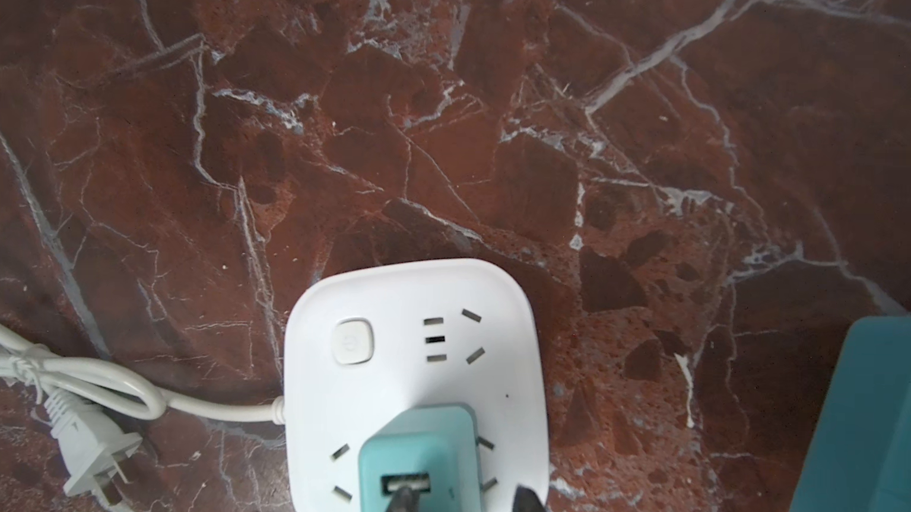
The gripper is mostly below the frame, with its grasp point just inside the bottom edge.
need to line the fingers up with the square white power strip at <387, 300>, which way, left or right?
left
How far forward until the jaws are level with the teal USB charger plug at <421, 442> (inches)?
0.5
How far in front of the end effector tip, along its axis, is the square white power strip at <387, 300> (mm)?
73
